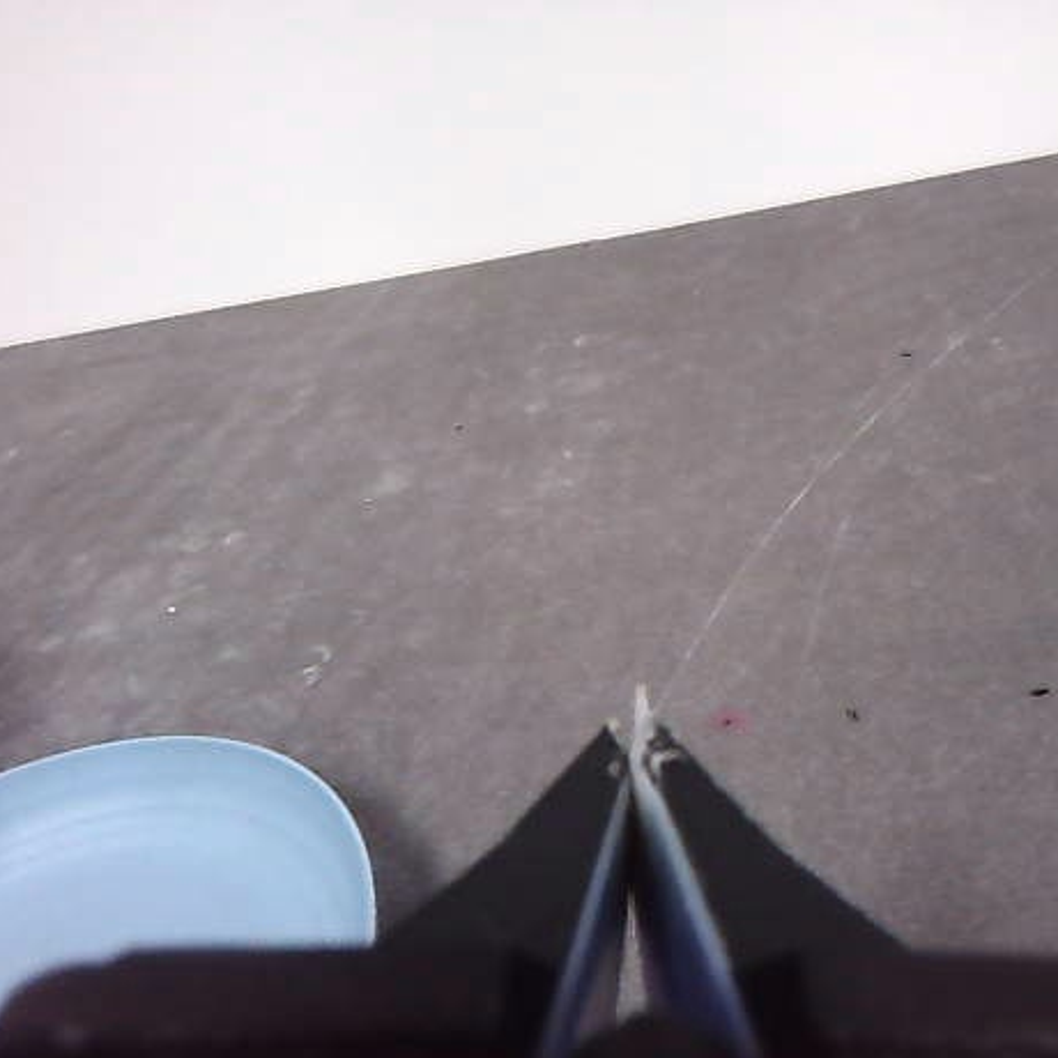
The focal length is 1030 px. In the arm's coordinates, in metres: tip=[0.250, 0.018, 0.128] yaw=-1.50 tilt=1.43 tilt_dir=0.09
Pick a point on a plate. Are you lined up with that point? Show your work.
Plate: at (159, 840)
Spot straight below the gripper: below the picture
Gap right in the picture ≈ -0.160 m
Gap up in the picture ≈ 0.123 m
Picture right, in the arm's axes = (cos(yaw), sin(yaw)) = (cos(-1.50), sin(-1.50)) = (0.071, -0.997)
Picture up, in the arm's axes = (-sin(yaw), cos(yaw)) = (0.997, 0.071)
Move = gap right × picture right + gap up × picture up = -0.160 × (0.071, -0.997) + 0.123 × (0.997, 0.071) = (0.111, 0.168) m
Goal = tip + move = (0.250, 0.018) + (0.111, 0.168) = (0.361, 0.186) m
Distance to move = √(0.111² + 0.168²) = 0.201 m
Lined up (within 0.02 m)? 0.201 ≥ 0.02, so no
